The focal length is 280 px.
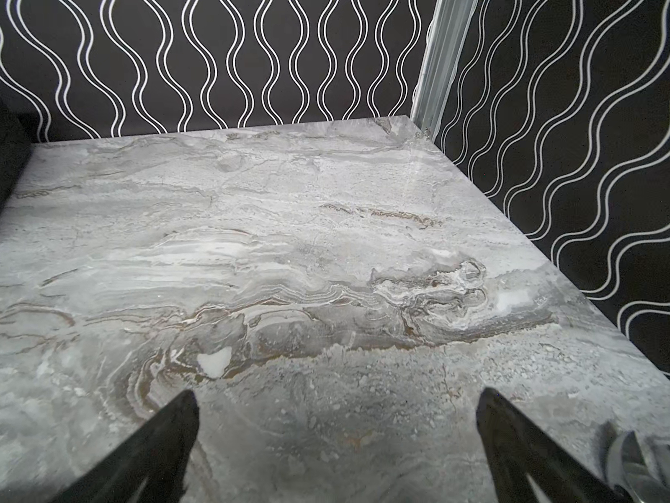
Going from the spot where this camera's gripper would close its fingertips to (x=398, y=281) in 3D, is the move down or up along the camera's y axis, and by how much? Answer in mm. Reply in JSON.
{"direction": "up", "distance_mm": 25}

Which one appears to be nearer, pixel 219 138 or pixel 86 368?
pixel 86 368

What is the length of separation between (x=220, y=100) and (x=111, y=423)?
38.4cm

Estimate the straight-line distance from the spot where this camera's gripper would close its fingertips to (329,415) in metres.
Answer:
0.084

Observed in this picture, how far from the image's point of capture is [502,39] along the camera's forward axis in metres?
0.308

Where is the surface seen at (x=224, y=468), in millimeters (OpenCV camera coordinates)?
(-58, 106, 150)

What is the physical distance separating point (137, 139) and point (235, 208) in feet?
0.650

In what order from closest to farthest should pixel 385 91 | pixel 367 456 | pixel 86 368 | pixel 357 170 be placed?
pixel 367 456, pixel 86 368, pixel 357 170, pixel 385 91

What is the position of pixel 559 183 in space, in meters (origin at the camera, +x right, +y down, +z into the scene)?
(0.215, -0.061, 0.264)

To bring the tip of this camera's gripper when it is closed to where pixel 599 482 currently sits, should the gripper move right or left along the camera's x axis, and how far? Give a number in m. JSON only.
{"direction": "right", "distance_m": 0.053}

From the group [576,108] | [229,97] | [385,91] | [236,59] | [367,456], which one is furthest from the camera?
[385,91]

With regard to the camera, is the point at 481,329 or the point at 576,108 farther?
the point at 576,108

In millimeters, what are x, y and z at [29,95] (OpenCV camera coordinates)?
(-375, -179, 348)

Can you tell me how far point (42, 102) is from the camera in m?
0.356

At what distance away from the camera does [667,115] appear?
0.616 feet

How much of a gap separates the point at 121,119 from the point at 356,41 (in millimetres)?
345

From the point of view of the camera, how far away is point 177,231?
0.259 metres

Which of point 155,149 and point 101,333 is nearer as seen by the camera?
point 101,333

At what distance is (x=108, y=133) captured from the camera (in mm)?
396

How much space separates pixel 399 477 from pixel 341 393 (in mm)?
50

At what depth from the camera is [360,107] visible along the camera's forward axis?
1.520 feet

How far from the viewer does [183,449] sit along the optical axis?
0.291ft

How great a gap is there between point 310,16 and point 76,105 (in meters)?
0.326

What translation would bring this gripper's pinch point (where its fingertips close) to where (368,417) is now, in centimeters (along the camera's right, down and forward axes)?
(1.8, 4.3, 7.3)

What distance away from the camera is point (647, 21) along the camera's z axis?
193 millimetres

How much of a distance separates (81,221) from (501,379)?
1.201ft

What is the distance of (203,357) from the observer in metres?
0.187
